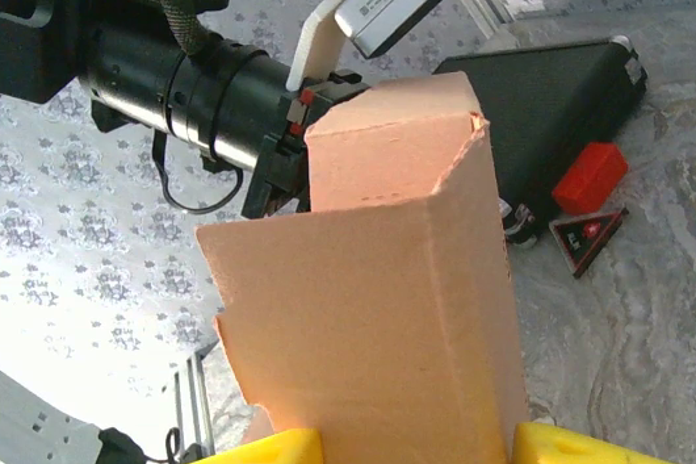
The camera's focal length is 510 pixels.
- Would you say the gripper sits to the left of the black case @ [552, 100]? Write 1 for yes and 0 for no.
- 1
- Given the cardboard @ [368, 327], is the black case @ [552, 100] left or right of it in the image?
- Right
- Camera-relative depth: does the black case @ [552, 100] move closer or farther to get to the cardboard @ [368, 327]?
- Closer
